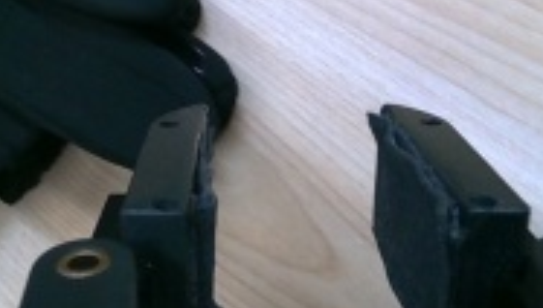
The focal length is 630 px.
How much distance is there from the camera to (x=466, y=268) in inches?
2.94

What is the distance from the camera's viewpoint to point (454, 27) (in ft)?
0.551

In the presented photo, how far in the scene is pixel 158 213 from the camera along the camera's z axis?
72 mm

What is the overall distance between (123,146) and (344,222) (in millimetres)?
55

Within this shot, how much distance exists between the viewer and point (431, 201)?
7.9 cm

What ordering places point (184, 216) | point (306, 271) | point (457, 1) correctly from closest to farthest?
point (184, 216) < point (306, 271) < point (457, 1)

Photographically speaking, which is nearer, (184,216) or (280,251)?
(184,216)

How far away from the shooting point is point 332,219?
15.2cm

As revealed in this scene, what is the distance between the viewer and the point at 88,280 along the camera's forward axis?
66 millimetres

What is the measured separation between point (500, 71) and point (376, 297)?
0.066 meters

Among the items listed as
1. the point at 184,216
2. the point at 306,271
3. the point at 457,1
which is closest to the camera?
the point at 184,216

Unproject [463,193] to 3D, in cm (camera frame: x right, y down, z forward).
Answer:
(2.2, 0.4, 7.5)

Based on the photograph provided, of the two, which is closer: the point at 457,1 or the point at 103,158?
the point at 103,158

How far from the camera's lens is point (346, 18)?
172 millimetres

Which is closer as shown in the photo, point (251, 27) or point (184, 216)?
point (184, 216)

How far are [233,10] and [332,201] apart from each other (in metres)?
0.062

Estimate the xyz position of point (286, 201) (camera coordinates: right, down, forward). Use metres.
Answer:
(0.003, 0.011, 0.155)

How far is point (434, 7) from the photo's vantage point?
17.1 centimetres

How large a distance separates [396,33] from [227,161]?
0.186 ft

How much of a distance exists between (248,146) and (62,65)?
0.170 ft

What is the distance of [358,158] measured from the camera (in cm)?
15.7

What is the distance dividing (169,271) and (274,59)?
10.3cm

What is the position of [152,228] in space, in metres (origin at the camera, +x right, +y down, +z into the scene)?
(-0.014, 0.008, 0.073)
